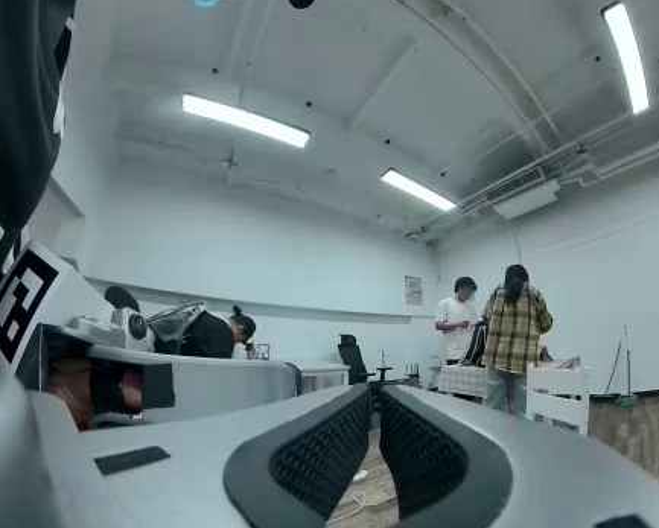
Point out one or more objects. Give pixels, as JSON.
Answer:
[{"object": "chair", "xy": [557, 397]}]

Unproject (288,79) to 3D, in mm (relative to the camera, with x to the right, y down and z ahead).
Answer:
(-491, -1847, 1995)

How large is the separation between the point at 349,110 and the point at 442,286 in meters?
3.554

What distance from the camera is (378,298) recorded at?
11.959 feet

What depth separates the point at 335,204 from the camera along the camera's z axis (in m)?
3.549

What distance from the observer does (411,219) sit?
394.4 cm

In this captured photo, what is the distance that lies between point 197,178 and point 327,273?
2.262m

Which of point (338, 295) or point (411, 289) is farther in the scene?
point (411, 289)

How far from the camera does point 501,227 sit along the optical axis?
311.7 cm

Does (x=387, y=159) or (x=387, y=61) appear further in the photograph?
(x=387, y=159)

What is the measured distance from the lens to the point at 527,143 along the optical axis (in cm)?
203.1

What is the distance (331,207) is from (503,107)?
2.745m

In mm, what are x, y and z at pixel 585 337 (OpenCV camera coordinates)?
(3175, 954, 1707)

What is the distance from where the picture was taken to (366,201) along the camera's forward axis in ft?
11.966

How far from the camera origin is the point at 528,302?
113.3 cm

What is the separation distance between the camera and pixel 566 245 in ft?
6.885

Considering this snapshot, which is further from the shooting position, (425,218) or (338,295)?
(425,218)

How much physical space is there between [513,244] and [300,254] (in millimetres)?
3339
